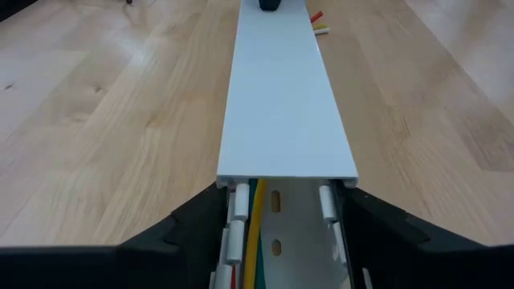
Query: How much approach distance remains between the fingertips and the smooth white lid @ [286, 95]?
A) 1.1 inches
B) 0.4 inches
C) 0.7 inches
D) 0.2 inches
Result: A
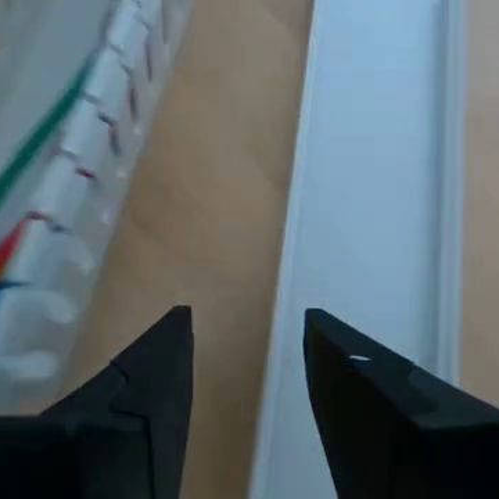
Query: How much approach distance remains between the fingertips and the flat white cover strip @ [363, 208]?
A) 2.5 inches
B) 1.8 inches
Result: B
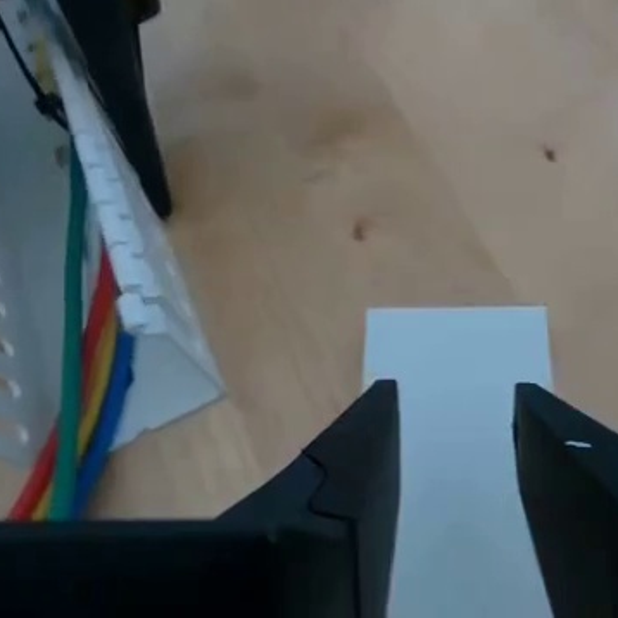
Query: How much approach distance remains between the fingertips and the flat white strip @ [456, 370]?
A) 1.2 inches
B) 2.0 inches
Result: B
